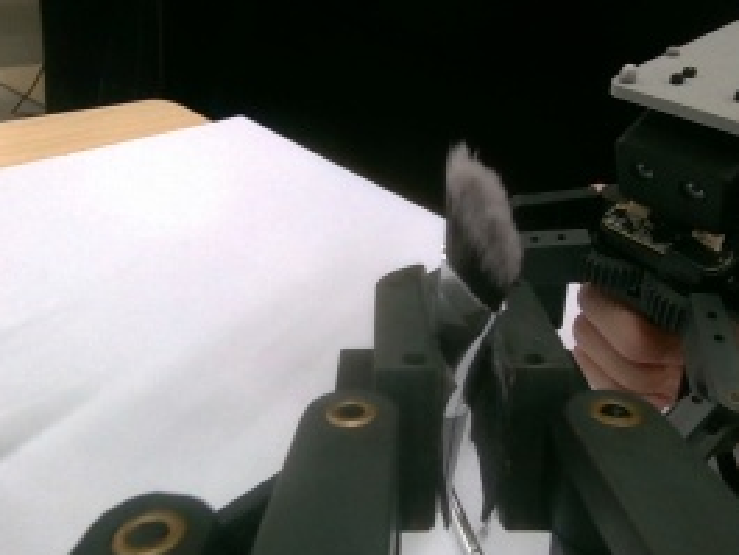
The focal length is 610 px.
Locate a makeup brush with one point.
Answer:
(481, 241)

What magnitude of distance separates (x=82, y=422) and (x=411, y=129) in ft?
3.110

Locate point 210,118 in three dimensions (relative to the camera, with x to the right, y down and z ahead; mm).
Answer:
(-365, -367, 1411)

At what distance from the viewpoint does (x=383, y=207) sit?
540 millimetres

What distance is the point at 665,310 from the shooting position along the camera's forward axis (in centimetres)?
20.8

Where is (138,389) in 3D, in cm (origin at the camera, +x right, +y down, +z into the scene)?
(-11.1, 5.4, 29.5)

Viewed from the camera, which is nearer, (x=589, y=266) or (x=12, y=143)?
(x=589, y=266)

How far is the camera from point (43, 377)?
28.4 centimetres

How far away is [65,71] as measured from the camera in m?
1.310

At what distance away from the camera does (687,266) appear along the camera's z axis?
0.667 ft

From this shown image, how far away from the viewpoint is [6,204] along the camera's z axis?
38.6cm

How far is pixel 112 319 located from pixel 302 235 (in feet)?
0.546

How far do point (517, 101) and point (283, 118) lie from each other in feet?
1.694

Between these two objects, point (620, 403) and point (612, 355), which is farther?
point (612, 355)

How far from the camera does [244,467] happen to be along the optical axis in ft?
0.900

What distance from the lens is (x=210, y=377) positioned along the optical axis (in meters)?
0.313

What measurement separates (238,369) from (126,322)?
0.216 ft

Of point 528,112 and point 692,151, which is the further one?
point 528,112
